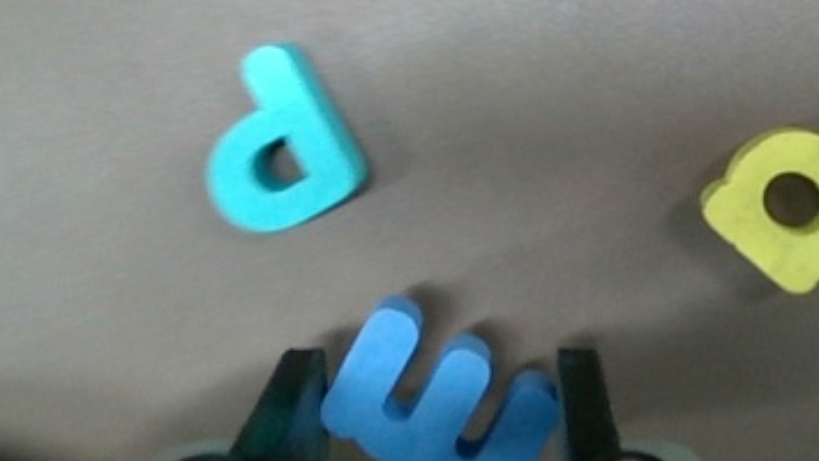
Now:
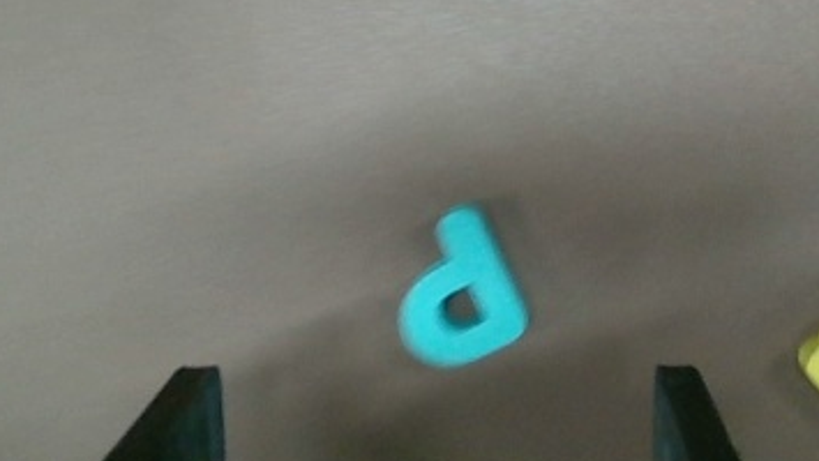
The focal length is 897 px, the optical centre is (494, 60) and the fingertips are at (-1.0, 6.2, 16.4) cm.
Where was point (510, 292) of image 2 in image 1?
[337, 145]
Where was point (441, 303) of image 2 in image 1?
[253, 157]
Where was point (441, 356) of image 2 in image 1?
[255, 220]
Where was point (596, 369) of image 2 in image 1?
[450, 232]
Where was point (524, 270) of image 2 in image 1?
[355, 119]
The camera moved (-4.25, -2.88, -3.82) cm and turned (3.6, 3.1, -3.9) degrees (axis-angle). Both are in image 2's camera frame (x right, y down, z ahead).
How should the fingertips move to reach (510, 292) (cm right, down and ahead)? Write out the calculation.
In image 1: (337, 145)
Lens distortion: small
Corrected for the turn = (337, 145) rotated by (-3.6, -3.1, 3.9) degrees = (278, 191)
Parallax in x = 278 − 510 = -232 px
Pixels from centre = 278 − 494 = -216 px
Depth = (focal length × move right − pixels from centre × move ahead) ÷ parallax = (897 × (-4.25) − (-216) × (-3.82)) ÷ (-232) = (-3812.25 − 825.12) ÷ (-232) = -4637.37 ÷ (-232) = 20.0 cm
Right of the camera = (x − centre x) × depth ÷ focal length = (510 − 494) × 20.0 ÷ 897 = 0.4 cm
Down from the camera = (y − centre y) × depth ÷ focal length = (292 − 60) × 20.0 ÷ 897 = 5.2 cm
From the fingertips = (right, down, depth) − fingertips = (0.4, 5.2, 20.0) − (-1.0, 6.2, 16.4) = (1.4, -1.0, 3.6) cm
Would closing now pinch that exact spot? no
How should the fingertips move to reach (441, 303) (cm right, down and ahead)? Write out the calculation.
In image 1: (253, 157)
Lens distortion: small
Corrected for the turn = (253, 157) rotated by (-3.6, -3.1, 3.9) degrees = (190, 198)
Parallax in x = 190 − 441 = -251 px
Pixels from centre = 190 − 494 = -304 px
Depth = (focal length × move right − pixels from centre × move ahead) ÷ parallax = (897 × (-4.25) − (-304) × (-3.82)) ÷ (-251) = (-3812.25 − 1161.28) ÷ (-251) = -4973.53 ÷ (-251) = 19.8 cm
Right of the camera = (x − centre x) × depth ÷ focal length = (441 − 494) × 19.8 ÷ 897 = -1.2 cm
Down from the camera = (y − centre y) × depth ÷ focal length = (303 − 60) × 19.8 ÷ 897 = 5.4 cm
From the fingertips = (right, down, depth) − fingertips = (-1.2, 5.4, 19.8) − (-1.0, 6.2, 16.4) = (-0.2, -0.8, 3.4) cm
Would closing now pinch that exact spot? no
